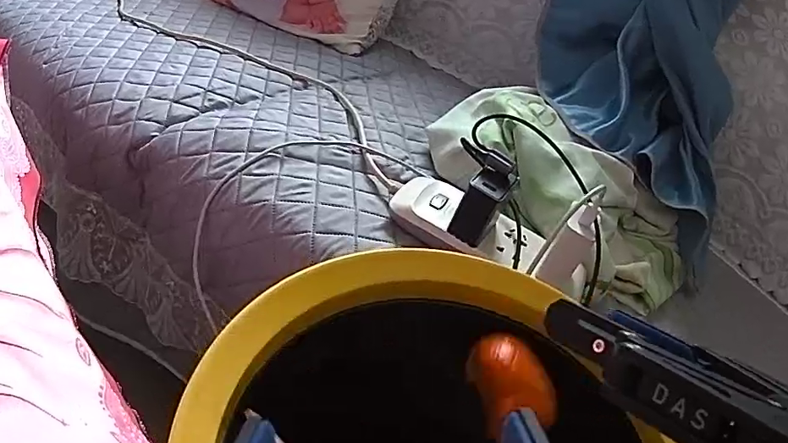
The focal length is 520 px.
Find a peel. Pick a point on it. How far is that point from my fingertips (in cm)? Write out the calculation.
Where the fingertips would meet: at (387, 432), depth ≈ 13.1 cm
Peel: at (511, 378), depth ≈ 27.5 cm
Forward = object depth - fingertip depth = 27.5 - 13.1 = 14.4 cm
Right of the fingertips ≈ 6.7 cm
Down from the fingertips ≈ 0.9 cm
Total distance = sqrt(forward^2 + right^2 + down^2) = sqrt(14.4^2 + 6.7^2 + 0.9^2) = 15.9 cm
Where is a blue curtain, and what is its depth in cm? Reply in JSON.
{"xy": [640, 16], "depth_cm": 60.3}
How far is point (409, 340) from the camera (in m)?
0.29
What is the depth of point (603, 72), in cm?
63.4
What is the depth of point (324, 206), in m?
0.46
